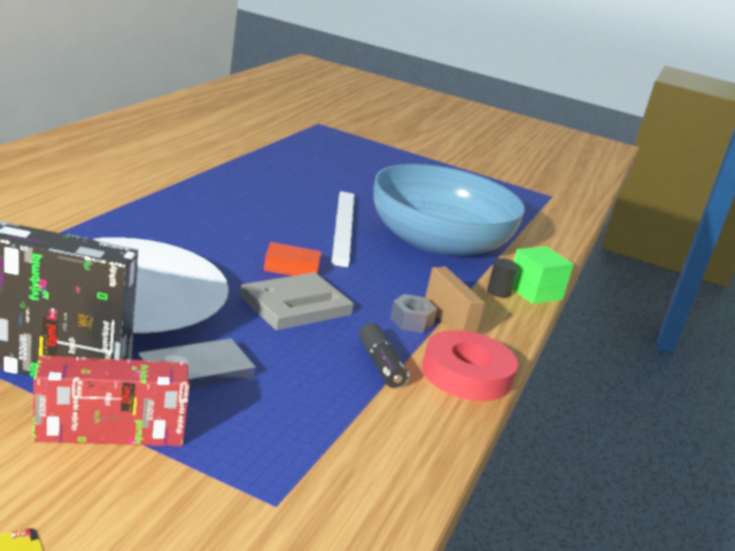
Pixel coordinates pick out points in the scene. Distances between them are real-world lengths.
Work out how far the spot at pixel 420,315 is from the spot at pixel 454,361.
7.2 cm
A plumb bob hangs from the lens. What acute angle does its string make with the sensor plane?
26°
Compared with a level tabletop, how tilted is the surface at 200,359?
0°
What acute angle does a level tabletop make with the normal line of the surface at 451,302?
0°
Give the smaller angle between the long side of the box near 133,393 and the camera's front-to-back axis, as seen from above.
74°
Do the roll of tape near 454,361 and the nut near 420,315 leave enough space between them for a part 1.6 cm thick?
Yep
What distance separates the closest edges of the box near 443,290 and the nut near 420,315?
1.1 cm
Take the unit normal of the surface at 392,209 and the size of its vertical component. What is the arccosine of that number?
84°
